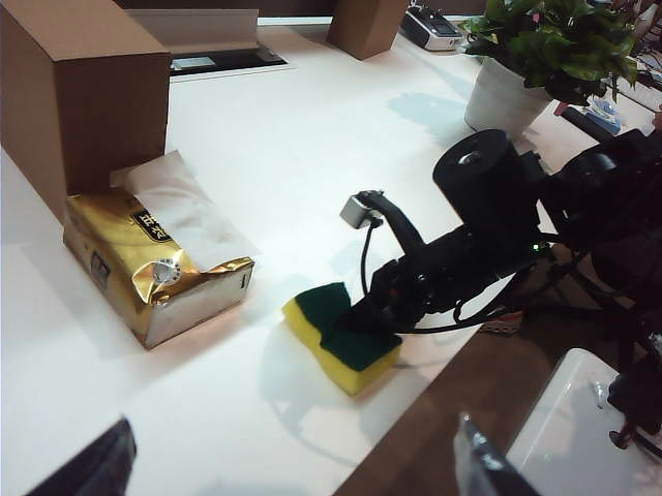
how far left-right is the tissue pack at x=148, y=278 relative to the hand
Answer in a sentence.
The off-center distance of the tissue pack at x=148, y=278 from the gripper centerline is 14.0 centimeters to the left.
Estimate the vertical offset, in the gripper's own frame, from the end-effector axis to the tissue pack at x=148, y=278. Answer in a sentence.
The TCP, moving up or down in gripper coordinates to center on the tissue pack at x=148, y=278, needs to go 11.5 centimeters down.
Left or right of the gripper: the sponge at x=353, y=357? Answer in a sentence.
The lateral correction needed for the sponge at x=353, y=357 is to the right.
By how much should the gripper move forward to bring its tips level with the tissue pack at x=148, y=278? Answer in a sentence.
The axial distance from the jaws to the tissue pack at x=148, y=278 is 23.9 centimeters.
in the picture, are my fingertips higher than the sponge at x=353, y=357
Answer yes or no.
No.
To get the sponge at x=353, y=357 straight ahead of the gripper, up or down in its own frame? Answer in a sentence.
For pointing at the sponge at x=353, y=357, the required vertical shift in the end effector's frame is down.
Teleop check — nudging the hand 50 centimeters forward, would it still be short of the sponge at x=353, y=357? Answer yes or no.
No.
